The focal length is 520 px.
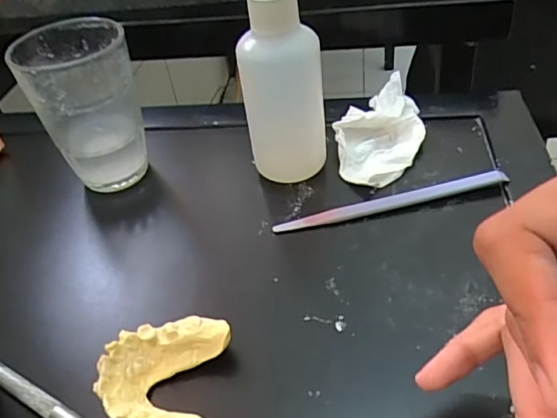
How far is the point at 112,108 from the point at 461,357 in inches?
9.01

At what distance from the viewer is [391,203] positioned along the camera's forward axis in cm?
30.5

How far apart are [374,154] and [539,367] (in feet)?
0.763

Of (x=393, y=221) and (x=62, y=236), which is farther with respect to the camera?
(x=62, y=236)

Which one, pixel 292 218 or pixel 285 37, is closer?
pixel 285 37

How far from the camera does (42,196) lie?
0.424 metres

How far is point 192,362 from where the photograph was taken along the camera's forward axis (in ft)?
0.772

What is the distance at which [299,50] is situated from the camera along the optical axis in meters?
0.280

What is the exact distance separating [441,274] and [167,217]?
0.179 metres

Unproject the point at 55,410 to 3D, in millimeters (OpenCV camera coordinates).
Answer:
(-95, 86, 224)

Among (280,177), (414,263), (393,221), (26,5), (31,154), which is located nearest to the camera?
(414,263)

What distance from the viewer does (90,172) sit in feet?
1.108

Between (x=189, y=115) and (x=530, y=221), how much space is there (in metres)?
0.316

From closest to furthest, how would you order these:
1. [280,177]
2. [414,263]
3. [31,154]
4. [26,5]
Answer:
[414,263] → [280,177] → [31,154] → [26,5]

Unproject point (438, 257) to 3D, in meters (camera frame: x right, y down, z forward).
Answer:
(0.083, 0.025, 0.273)

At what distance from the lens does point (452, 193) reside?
1.002 feet

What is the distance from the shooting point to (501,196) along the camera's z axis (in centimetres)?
31.0

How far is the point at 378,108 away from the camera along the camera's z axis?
0.367 metres

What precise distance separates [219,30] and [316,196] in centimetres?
18.3

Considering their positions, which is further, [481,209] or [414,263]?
[481,209]

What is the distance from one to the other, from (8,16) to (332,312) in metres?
0.411

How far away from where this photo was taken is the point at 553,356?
120 millimetres

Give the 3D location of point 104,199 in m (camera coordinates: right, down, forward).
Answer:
(-0.115, -0.006, 0.348)
